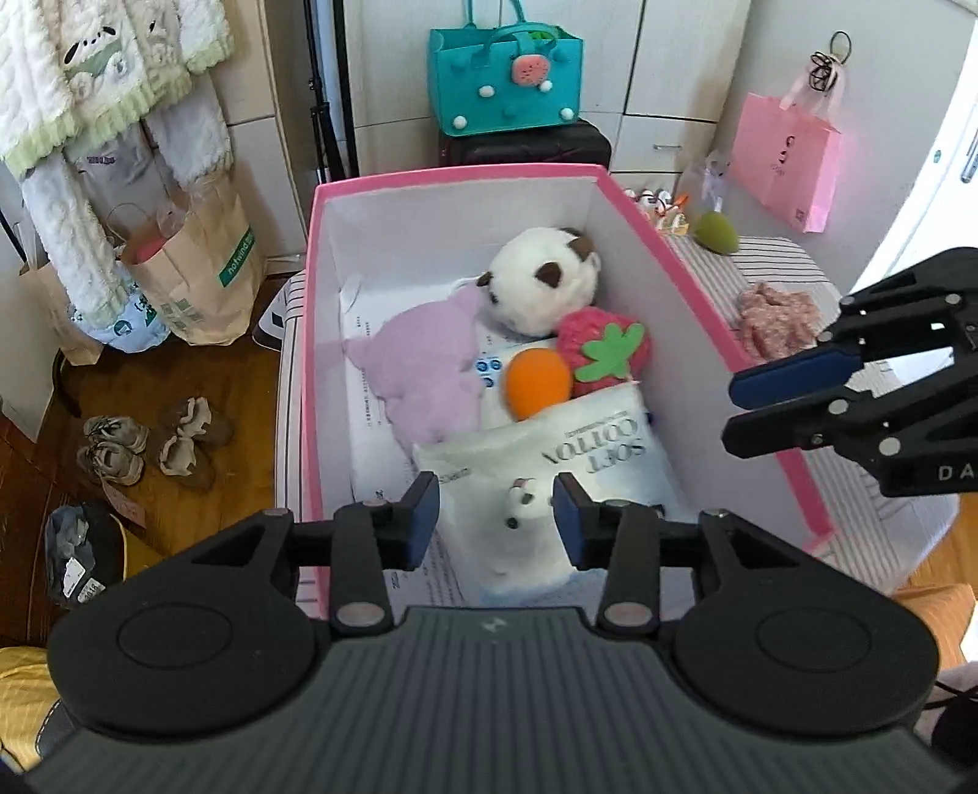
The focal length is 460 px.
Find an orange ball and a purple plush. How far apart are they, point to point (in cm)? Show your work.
Orange ball: at (538, 382), depth ≈ 26.0 cm
Purple plush: at (419, 360), depth ≈ 27.3 cm
Offset across the image ≈ 7.1 cm
Depth offset = 27.3 - 26.0 = 1.3 cm
Total distance = √(offset across the image² + depth offset²) = √(7.1² + 1.3²) = 7.2 cm
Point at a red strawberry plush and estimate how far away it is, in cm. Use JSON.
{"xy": [606, 349], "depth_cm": 27.3}
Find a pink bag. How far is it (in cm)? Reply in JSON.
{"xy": [786, 158], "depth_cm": 80.4}
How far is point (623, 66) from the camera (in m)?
0.898
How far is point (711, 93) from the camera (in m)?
0.989
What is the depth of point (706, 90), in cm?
97.5
